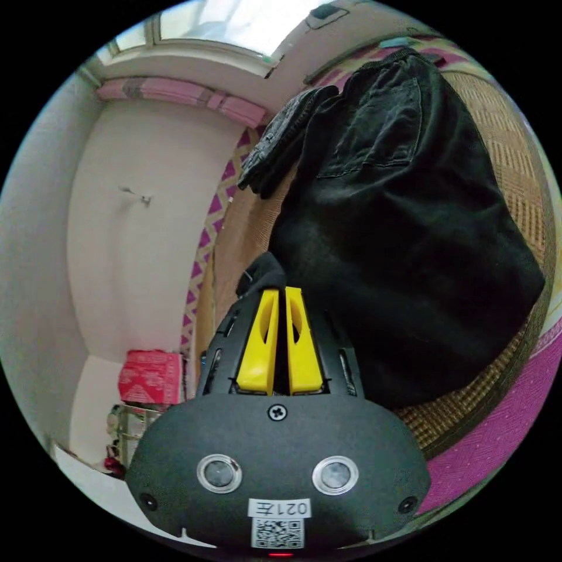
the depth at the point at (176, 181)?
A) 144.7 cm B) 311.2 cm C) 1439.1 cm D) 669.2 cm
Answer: A
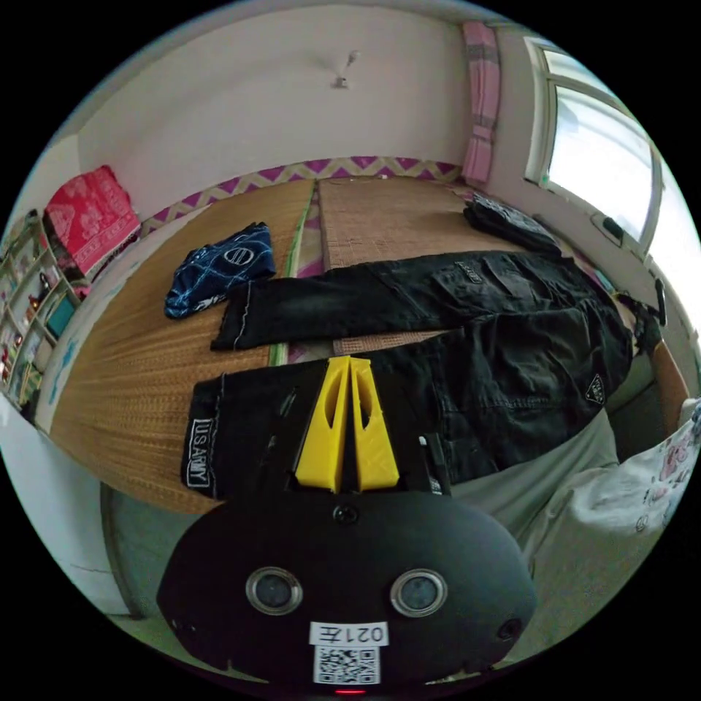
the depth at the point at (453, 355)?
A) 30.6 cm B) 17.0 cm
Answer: A
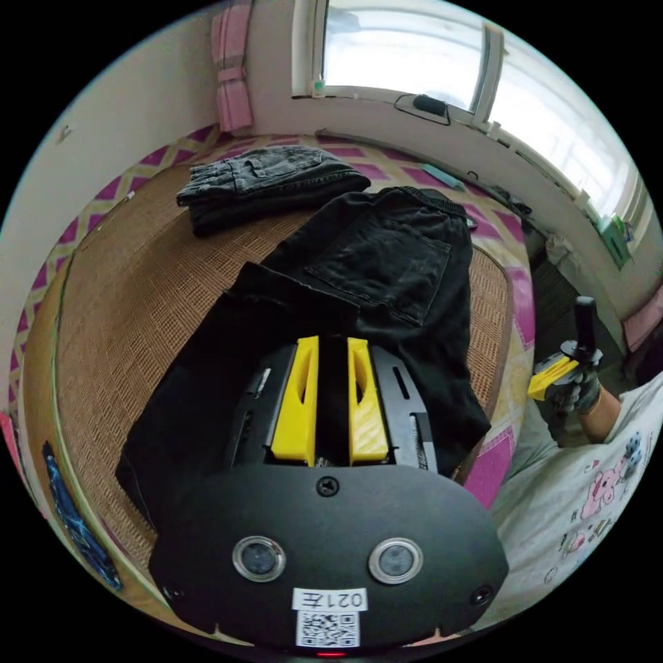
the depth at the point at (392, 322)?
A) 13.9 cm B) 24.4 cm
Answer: B
